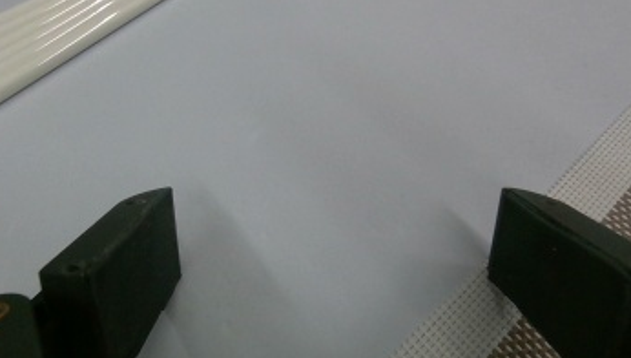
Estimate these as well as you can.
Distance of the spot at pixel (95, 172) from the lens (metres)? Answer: 0.112 m
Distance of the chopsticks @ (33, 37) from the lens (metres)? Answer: 0.134 m
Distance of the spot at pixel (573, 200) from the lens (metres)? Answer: 0.114 m
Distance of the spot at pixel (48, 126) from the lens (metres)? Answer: 0.119 m
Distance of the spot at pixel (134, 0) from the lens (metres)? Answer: 0.147 m
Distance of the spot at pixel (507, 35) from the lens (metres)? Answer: 0.146 m
